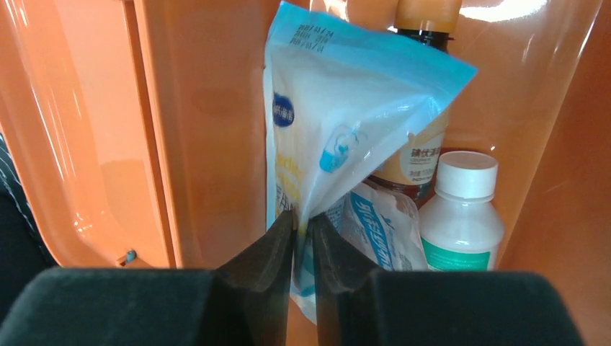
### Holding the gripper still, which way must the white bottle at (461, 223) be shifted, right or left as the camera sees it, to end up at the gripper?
left

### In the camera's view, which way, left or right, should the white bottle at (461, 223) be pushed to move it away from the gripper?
right

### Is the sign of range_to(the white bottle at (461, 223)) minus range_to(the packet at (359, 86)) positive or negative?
positive

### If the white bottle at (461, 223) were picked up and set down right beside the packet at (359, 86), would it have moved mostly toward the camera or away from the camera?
toward the camera

